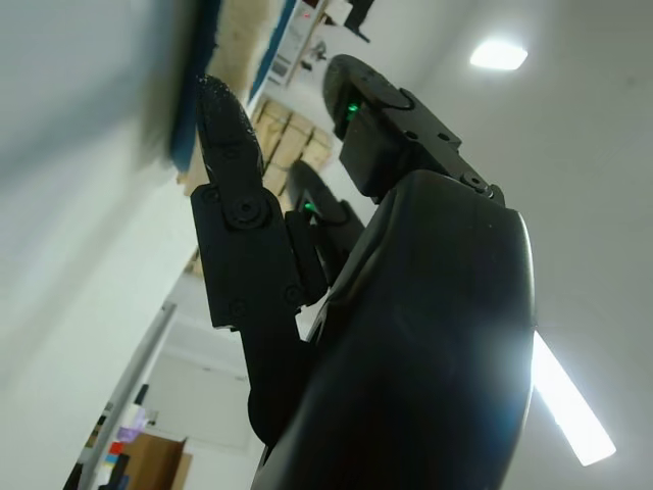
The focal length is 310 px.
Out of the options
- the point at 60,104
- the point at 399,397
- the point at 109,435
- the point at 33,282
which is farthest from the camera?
the point at 109,435

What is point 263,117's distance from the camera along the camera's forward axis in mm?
3182

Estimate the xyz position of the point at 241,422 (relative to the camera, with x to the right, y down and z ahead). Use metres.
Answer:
(-0.784, 1.930, 3.235)

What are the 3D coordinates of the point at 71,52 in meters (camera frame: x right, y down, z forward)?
(-0.056, -0.043, 0.069)

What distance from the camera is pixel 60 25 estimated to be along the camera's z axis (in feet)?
0.202

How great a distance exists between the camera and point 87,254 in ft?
0.438

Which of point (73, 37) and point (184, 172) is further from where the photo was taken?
point (184, 172)

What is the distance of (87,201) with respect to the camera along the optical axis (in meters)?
0.110

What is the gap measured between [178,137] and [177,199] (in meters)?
0.105

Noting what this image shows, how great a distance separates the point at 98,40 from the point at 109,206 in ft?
0.242

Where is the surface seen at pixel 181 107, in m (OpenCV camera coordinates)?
(-0.062, -0.061, 0.140)

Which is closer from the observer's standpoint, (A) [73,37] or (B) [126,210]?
(A) [73,37]

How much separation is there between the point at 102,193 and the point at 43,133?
4.9 cm

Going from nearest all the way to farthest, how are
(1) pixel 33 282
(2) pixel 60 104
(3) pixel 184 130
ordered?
1. (2) pixel 60 104
2. (1) pixel 33 282
3. (3) pixel 184 130

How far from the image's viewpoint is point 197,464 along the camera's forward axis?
9.153ft

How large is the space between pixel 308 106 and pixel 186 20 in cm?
377.1

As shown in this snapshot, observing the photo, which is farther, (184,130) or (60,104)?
(184,130)

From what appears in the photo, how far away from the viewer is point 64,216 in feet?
0.329

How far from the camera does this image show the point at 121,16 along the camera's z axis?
7.9 cm

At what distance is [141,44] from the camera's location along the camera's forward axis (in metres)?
0.093

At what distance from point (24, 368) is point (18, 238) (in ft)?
0.266

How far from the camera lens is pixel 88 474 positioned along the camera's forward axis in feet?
3.111

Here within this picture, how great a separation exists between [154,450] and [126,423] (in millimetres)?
1876
